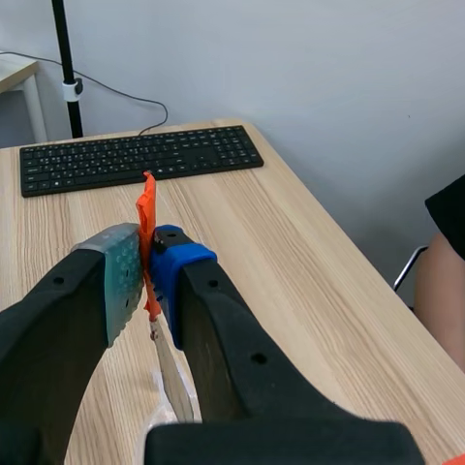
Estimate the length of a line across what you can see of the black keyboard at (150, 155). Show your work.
Physical size: about 42.7 cm
Edge pixels: (19, 172), (253, 143)
Apparent size = sqrt((253 - 19)^2 + (172 - 143)^2) = 236 px
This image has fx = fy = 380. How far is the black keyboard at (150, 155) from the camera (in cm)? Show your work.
Depth = focal length * physical size / apparent size = 380 * 42.7 / 236 = 68.8 cm
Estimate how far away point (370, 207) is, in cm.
84.4
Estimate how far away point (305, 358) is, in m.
0.451
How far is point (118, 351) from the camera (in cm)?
44.3
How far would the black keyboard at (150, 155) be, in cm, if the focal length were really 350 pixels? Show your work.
Depth = focal length * physical size / apparent size = 350 * 42.7 / 236 = 63.3 cm
